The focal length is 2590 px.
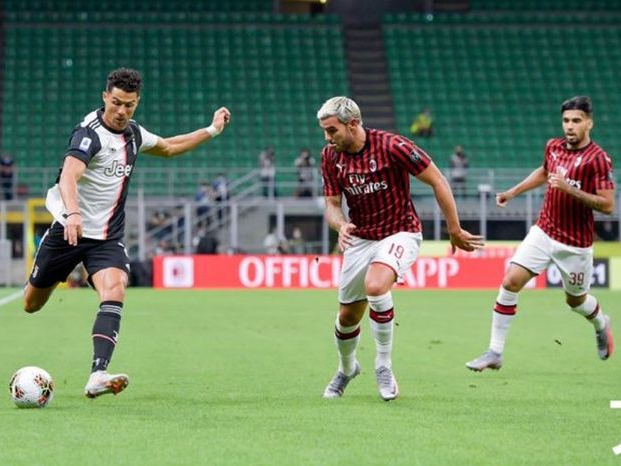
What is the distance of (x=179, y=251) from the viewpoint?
66178mm

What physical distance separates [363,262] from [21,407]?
3105 millimetres

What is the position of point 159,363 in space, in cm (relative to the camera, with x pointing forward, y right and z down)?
(2457, -143, 124)

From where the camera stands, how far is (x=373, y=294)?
18267 mm

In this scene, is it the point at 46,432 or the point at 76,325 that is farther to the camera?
the point at 76,325

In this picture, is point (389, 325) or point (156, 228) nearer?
point (389, 325)

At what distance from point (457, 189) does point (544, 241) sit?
44.7 meters

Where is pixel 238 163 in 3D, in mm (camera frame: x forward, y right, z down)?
(77307, -2149, -2074)

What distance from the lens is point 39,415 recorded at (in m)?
16.2

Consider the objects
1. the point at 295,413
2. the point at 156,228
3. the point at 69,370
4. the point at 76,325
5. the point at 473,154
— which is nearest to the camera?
the point at 295,413

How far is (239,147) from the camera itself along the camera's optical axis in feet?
258

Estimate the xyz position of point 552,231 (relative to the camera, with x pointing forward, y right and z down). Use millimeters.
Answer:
(23350, 2181, -14)

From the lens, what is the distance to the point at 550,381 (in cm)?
2113

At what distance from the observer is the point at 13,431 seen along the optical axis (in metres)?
14.7

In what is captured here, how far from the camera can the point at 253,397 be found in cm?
1851

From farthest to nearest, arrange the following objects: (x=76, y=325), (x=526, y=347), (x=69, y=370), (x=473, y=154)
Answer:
(x=473, y=154), (x=76, y=325), (x=526, y=347), (x=69, y=370)

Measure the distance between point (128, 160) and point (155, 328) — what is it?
15.8 meters

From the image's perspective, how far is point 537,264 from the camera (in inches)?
916

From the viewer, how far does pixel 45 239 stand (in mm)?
19198

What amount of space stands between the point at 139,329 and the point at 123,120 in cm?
1577

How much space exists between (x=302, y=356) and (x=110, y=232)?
7.52 metres

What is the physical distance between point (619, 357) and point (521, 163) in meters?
52.5

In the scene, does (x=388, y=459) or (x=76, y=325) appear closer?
(x=388, y=459)
